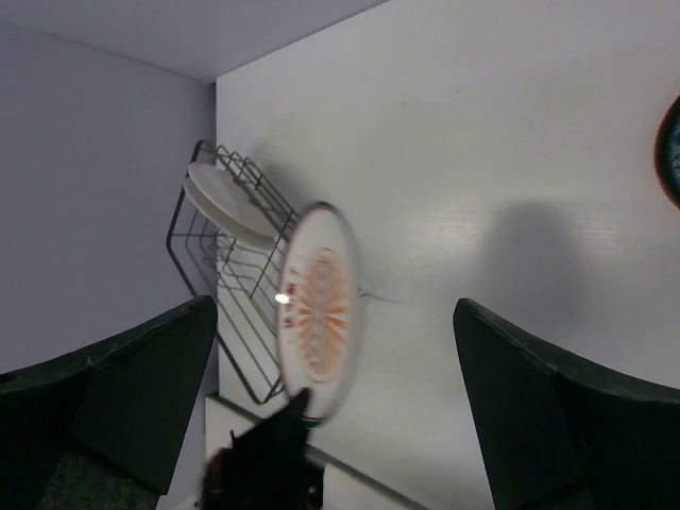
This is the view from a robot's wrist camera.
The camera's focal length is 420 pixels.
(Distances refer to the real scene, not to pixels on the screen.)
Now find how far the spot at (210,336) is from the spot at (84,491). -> Somewhere around 7.0 centimetres.
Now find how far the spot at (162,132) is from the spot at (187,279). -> Somewhere around 31.8 centimetres.
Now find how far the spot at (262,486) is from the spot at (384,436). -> Somewhere around 34.9 centimetres.
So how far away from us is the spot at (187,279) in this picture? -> Approximately 91.7 centimetres.
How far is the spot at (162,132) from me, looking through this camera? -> Its depth is about 86.4 centimetres.
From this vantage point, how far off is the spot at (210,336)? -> Looks like 14.7 centimetres.
